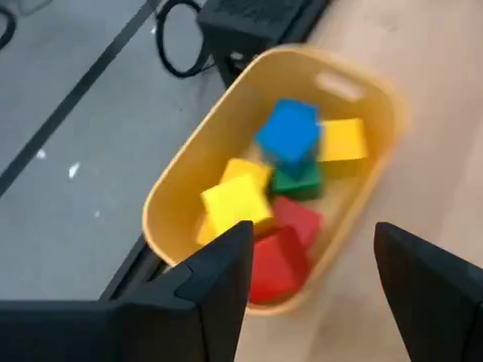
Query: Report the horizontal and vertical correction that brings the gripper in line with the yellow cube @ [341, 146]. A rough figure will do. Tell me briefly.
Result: 1 inch to the right and 0 inches up to line up with the yellow cube @ [341, 146].
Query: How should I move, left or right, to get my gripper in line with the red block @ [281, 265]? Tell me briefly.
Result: left
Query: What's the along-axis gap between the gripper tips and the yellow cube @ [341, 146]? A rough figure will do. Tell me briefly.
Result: Something like 4 inches.
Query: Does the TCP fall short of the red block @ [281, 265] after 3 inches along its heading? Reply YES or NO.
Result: NO
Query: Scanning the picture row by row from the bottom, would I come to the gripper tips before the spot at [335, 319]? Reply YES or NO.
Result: NO.
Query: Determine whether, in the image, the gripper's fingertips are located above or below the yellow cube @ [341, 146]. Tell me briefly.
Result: The gripper's fingertips appear below the yellow cube @ [341, 146] in the image.
